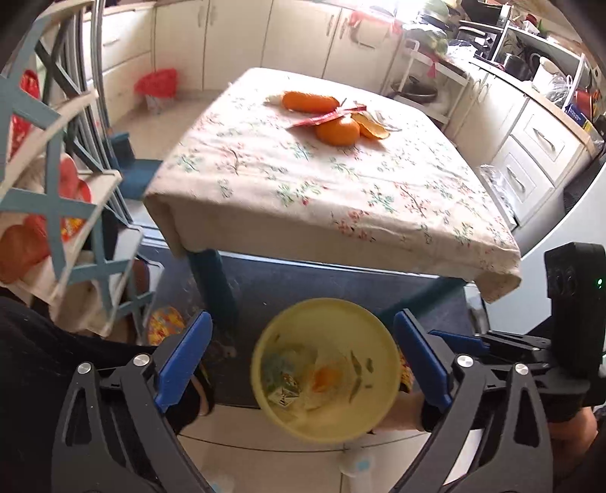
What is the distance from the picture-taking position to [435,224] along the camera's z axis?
0.737 ft

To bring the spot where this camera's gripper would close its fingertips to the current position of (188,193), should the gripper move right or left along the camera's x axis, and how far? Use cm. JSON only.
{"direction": "left", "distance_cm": 9.6}

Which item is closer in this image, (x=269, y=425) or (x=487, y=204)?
(x=487, y=204)

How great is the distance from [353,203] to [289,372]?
347 millimetres

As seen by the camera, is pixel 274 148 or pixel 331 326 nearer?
pixel 274 148

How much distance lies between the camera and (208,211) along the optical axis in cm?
19.0

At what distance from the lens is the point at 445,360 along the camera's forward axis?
0.067m

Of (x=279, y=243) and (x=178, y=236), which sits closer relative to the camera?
(x=279, y=243)

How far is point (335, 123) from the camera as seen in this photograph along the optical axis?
0.268 m

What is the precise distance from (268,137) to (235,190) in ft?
0.359

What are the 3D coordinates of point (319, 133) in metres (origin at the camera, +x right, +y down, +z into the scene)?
(0.023, -0.146, 0.274)

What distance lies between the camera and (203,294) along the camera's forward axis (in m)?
0.377

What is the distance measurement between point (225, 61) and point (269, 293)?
1329 mm

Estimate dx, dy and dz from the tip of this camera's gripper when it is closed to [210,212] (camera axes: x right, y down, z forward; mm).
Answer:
(-79, -65, 60)

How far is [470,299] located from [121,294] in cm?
106.0

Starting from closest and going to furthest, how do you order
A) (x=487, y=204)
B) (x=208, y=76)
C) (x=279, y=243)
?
1. (x=279, y=243)
2. (x=487, y=204)
3. (x=208, y=76)

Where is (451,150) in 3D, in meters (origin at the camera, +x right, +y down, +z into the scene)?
(0.323, -0.208, 0.397)

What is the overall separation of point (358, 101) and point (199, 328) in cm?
52.4

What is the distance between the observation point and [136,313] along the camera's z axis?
1.379ft

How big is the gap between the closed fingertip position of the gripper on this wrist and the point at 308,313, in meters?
0.230

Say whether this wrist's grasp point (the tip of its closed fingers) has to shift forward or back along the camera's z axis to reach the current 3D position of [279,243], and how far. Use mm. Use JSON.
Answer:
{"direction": "forward", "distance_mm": 88}

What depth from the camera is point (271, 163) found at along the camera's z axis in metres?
0.227

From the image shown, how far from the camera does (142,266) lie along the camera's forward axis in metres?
0.500

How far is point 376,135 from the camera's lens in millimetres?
304

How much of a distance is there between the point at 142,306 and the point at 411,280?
0.798m

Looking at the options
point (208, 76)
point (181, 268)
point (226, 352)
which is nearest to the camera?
point (226, 352)

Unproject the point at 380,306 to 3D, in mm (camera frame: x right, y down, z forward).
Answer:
(229, 173, 635)
